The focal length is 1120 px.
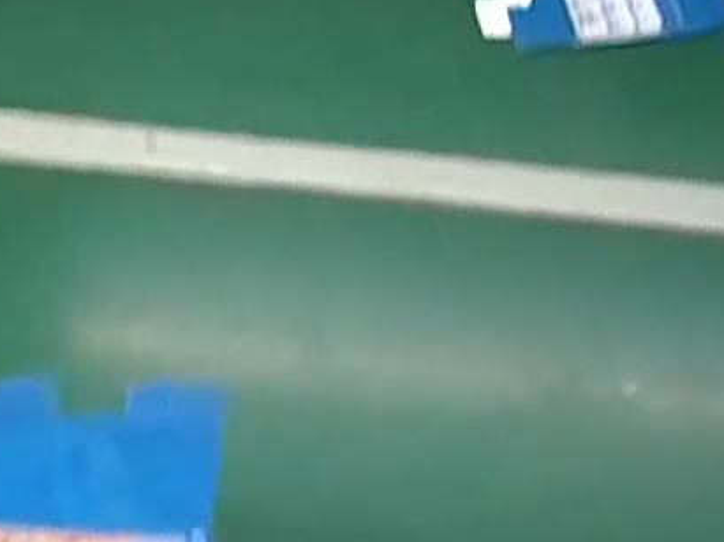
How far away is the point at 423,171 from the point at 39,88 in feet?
1.359

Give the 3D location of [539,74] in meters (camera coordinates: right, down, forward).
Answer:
(0.127, -0.140, 0.789)

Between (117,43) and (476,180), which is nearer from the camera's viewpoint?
(476,180)

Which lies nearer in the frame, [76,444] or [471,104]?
[76,444]

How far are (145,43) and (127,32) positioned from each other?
0.059ft

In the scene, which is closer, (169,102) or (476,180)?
(476,180)

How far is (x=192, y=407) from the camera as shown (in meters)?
0.397

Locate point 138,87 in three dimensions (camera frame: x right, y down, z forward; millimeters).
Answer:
(-194, -160, 969)

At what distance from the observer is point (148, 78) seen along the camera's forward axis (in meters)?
0.963

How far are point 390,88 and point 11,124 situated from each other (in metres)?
0.290

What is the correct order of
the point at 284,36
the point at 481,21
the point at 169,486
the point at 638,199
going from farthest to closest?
the point at 284,36 > the point at 481,21 > the point at 638,199 > the point at 169,486

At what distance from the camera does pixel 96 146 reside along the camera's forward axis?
28.47 inches

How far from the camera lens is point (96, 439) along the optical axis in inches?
15.35

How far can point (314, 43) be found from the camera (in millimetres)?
895

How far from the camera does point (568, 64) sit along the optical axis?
792mm

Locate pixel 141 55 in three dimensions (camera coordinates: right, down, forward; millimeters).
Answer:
(-189, -186, 960)

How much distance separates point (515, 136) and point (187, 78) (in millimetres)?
303

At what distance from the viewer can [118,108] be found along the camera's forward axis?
38.51 inches

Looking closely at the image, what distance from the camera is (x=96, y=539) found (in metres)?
0.360

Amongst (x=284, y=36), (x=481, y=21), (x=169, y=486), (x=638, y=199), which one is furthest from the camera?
(x=284, y=36)

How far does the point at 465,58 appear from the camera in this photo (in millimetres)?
823

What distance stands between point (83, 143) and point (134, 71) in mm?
256

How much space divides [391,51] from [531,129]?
130mm
